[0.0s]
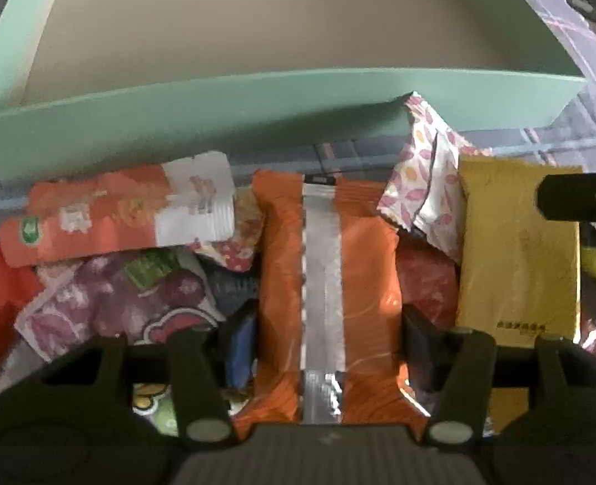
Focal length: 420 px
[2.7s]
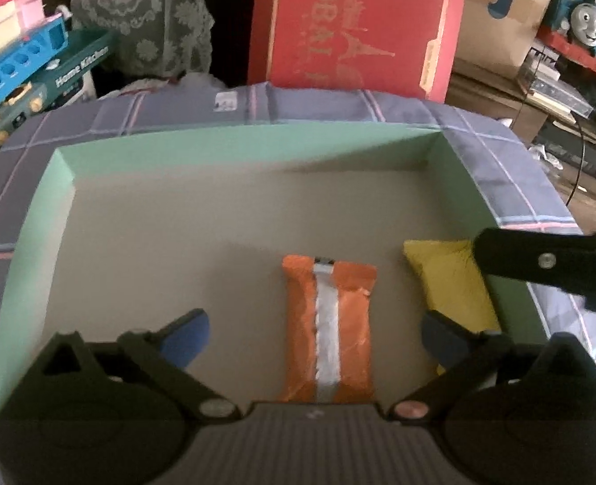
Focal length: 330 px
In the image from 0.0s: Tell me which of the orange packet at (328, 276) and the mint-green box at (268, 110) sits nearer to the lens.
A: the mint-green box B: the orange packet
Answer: B
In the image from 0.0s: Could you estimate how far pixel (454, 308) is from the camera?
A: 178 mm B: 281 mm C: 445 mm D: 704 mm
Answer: A
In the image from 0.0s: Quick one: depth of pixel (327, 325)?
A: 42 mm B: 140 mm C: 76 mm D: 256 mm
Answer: B
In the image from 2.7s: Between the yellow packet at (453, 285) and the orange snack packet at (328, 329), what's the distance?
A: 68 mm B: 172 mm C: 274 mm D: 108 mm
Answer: D
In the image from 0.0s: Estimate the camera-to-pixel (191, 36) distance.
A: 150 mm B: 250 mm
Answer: B
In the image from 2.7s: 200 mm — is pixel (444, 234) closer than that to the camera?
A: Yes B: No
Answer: B
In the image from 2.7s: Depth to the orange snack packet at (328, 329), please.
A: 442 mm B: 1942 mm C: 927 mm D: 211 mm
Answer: D
